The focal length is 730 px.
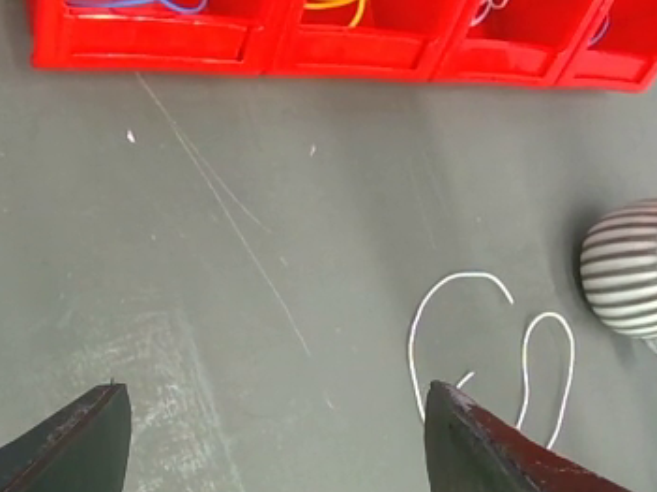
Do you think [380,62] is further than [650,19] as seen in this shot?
No

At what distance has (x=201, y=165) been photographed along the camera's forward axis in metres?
0.390

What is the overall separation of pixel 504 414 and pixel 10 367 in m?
0.322

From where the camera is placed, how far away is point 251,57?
37.7 centimetres

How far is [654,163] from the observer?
661 mm

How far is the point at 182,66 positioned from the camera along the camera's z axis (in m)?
0.360

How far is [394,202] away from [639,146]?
0.293m

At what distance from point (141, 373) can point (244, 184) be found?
0.392ft

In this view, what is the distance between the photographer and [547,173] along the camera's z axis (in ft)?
1.860

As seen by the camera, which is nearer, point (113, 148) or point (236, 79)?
point (113, 148)

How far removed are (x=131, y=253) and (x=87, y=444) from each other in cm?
25.2

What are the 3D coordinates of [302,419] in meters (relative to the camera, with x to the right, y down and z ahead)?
(-0.015, 0.096, 0.397)

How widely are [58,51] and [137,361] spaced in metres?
0.146

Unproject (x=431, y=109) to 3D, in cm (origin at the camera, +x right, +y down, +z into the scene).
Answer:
(6.7, -9.0, 50.4)

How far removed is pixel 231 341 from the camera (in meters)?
0.380

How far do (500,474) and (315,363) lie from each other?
31.6 cm

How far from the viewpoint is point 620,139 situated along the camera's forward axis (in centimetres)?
63.5

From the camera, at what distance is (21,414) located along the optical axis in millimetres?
310

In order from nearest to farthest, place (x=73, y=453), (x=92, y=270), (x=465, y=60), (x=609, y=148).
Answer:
(x=73, y=453)
(x=92, y=270)
(x=465, y=60)
(x=609, y=148)

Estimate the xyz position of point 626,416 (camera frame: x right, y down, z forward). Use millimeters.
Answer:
(229, 132, 574)

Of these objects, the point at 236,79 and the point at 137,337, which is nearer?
the point at 137,337

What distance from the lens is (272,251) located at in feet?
1.335

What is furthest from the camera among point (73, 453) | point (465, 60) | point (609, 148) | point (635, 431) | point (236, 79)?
point (609, 148)
